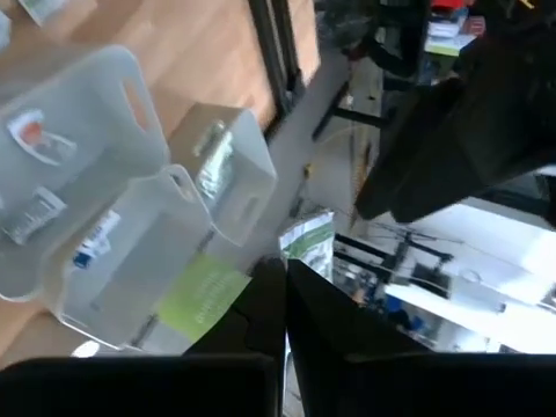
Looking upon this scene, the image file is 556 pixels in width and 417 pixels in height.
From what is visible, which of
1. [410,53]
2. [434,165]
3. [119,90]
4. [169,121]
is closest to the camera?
[434,165]

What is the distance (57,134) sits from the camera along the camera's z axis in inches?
13.39

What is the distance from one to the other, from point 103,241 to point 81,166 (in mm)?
100

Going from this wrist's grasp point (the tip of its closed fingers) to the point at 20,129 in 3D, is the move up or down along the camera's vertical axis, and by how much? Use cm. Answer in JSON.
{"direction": "up", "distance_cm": 8.7}

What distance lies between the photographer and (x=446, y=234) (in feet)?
12.12

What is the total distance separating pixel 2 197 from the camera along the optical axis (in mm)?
312

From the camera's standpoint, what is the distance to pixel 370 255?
394.6cm

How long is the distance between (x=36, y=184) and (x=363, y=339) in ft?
1.21

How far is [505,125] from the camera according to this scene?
0.15 metres

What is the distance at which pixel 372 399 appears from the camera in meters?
0.05

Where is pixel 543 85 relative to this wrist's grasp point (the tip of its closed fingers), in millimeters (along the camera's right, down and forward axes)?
(93, -63, 32)

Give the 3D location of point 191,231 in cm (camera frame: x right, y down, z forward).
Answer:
(-11.6, 3.0, 49.5)

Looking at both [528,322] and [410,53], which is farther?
[528,322]

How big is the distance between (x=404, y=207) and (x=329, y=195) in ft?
13.48

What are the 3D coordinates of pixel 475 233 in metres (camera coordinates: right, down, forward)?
(1.824, 0.231, 3.590)

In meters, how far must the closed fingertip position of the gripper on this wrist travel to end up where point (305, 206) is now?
3.60

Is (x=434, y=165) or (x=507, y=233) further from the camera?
(x=507, y=233)

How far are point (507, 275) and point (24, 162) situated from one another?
13.054ft

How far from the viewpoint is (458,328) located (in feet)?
11.76

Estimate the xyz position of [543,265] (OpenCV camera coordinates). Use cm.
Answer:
(230.0, 49.8, 338.8)

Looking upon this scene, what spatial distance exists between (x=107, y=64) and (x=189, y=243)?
24.6 cm

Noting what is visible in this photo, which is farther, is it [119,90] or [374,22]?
[374,22]

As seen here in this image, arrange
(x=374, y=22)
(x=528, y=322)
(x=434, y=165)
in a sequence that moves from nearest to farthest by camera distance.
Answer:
(x=434, y=165) → (x=374, y=22) → (x=528, y=322)

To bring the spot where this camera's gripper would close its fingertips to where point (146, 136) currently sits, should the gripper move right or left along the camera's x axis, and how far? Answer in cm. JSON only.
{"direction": "left", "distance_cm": 13.5}

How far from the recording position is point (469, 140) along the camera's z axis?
14.6cm

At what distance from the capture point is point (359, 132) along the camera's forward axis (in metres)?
4.35

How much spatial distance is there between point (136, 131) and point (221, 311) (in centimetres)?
22.4
